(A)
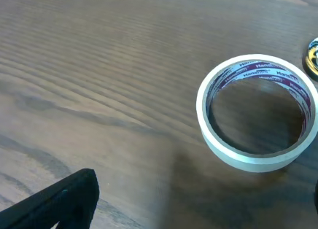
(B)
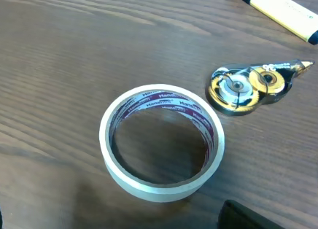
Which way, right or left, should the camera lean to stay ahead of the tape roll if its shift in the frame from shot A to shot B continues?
Left.
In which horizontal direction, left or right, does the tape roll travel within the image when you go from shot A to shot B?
Left.
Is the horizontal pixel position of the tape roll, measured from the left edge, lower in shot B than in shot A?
Yes.
